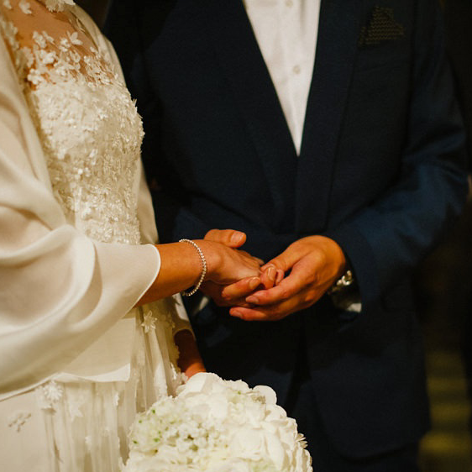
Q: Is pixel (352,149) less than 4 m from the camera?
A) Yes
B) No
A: A
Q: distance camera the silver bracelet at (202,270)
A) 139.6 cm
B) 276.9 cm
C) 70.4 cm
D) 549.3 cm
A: A
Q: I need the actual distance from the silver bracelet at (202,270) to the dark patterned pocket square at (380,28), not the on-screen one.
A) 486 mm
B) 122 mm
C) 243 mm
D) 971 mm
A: A
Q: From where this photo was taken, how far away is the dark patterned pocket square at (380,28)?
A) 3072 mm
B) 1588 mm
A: B
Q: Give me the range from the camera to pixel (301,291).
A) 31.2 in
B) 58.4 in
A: B
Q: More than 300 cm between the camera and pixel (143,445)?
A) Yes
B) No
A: B
